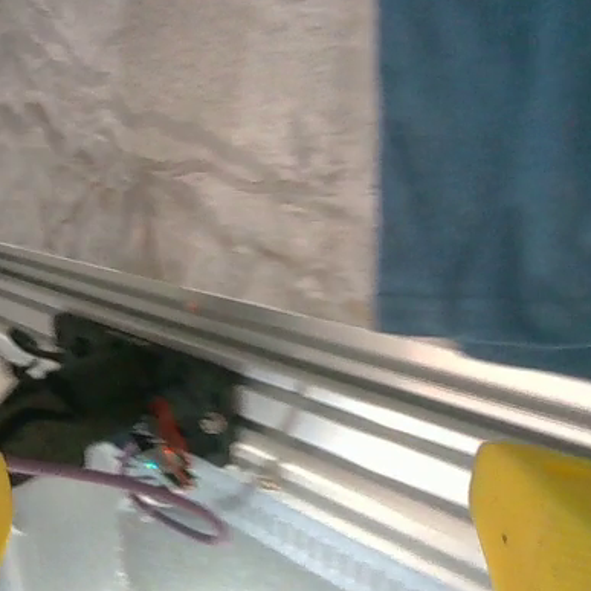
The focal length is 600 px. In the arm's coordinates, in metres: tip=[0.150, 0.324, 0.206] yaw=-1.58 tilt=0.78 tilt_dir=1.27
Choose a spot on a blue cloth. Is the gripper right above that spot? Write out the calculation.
Blue cloth: at (549, 26)
Where the gripper would land: (577, 249)
Offset right in the picture ≈ -0.017 m
Offset up in the picture ≈ 0.082 m
Picture right, in the arm's axes = (cos(yaw), sin(yaw)) = (cos(-1.58), sin(-1.58)) = (-0.009, -1.000)
Picture up, in the arm's axes = (-sin(yaw), cos(yaw)) = (1.000, -0.009)
Move = offset right × picture right + offset up × picture up = -0.017 × (-0.009, -1.000) + 0.082 × (1.000, -0.009) = (0.082, 0.016) m
Target = tip + move = (0.150, 0.324) + (0.082, 0.016) = (0.232, 0.340) m
Distance to move = √(0.082² + 0.016²) = 0.084 m
Lined up (within 0.02 m)? 0.084 ≥ 0.02, so no
